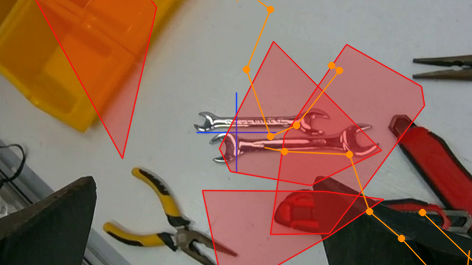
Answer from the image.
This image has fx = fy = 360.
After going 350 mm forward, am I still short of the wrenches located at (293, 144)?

no

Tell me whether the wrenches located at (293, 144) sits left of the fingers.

no

